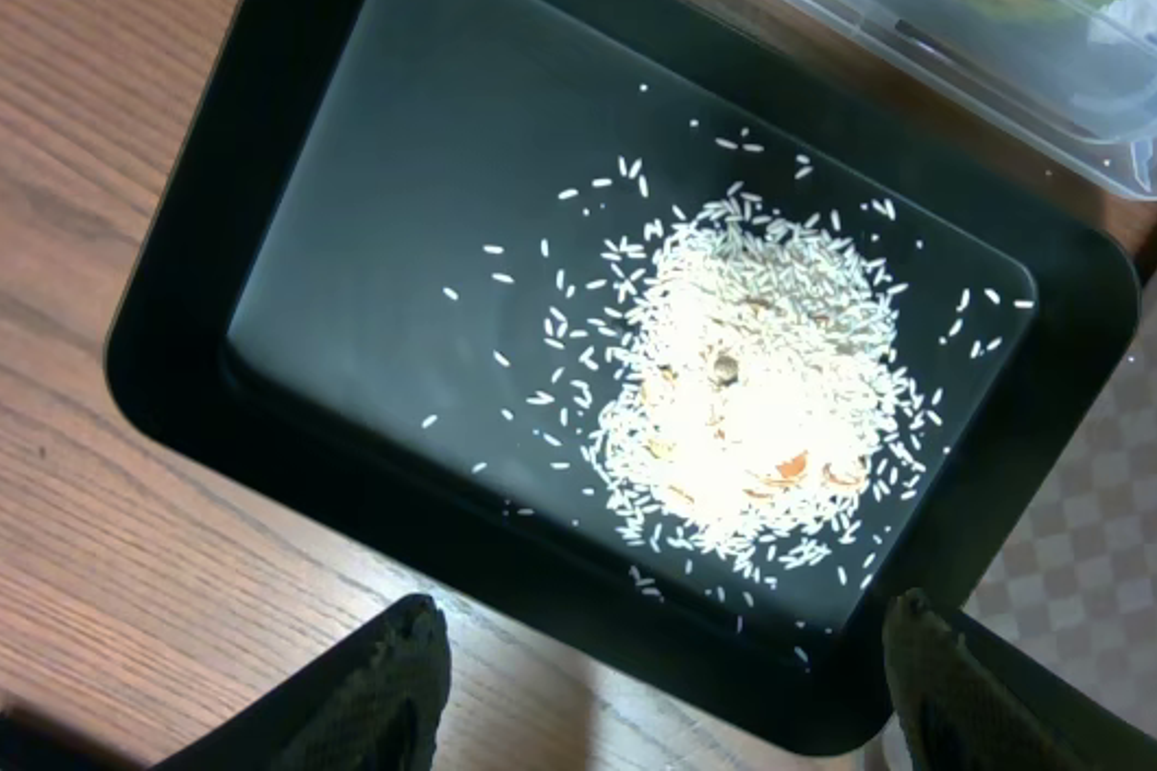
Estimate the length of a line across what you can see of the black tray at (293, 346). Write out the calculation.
True size: about 27.6 cm
Edge pixels: (201, 112), (1015, 519)
Apparent size = sqrt((1015 - 201)^2 + (519 - 112)^2) = 910 px
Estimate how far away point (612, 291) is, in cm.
24.4
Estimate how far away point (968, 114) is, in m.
0.23
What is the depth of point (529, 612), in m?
0.23
